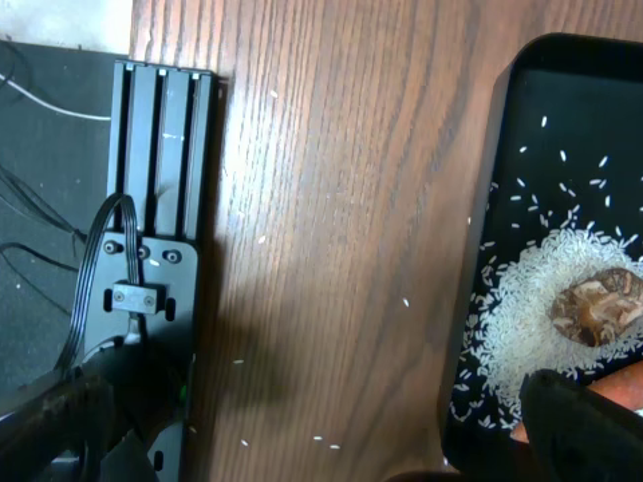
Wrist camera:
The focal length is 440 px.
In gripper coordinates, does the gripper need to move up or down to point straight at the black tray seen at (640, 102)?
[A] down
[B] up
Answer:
B
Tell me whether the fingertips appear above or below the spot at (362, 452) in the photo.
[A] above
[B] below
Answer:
A
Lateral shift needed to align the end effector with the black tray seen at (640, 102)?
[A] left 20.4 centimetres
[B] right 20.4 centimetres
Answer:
B
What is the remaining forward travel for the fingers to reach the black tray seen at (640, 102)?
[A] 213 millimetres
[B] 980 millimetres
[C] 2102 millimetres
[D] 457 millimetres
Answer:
A
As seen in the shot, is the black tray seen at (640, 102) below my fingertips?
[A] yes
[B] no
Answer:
B
